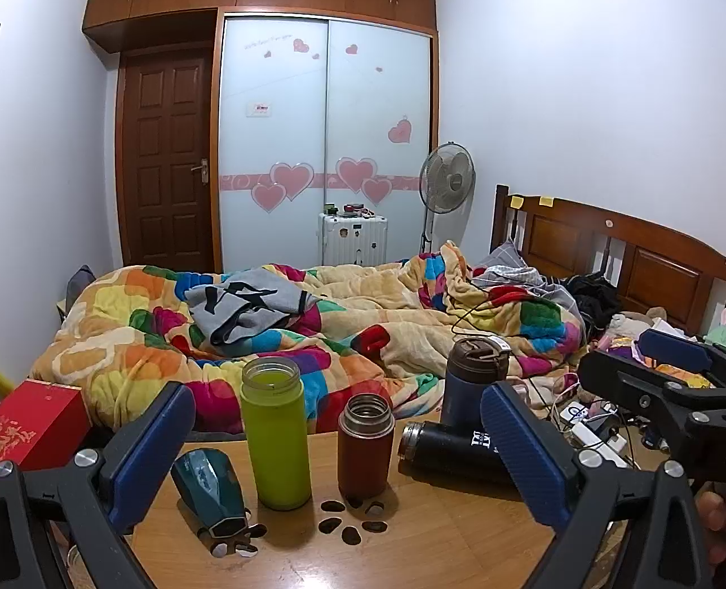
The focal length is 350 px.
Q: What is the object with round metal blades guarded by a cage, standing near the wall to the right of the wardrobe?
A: It is a standing electric fan.
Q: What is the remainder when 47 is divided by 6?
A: The remainder is 5, because 6 times 7 is 42.
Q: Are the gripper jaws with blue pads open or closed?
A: Open
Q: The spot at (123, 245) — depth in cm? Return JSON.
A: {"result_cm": 239}
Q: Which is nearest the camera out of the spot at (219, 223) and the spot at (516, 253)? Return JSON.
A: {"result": "spot at (516, 253)"}
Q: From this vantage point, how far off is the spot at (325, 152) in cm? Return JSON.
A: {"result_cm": 216}
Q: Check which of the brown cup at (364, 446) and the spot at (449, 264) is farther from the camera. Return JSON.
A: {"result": "spot at (449, 264)"}
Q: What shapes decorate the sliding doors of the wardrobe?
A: The sliding doors are decorated with pink hearts.
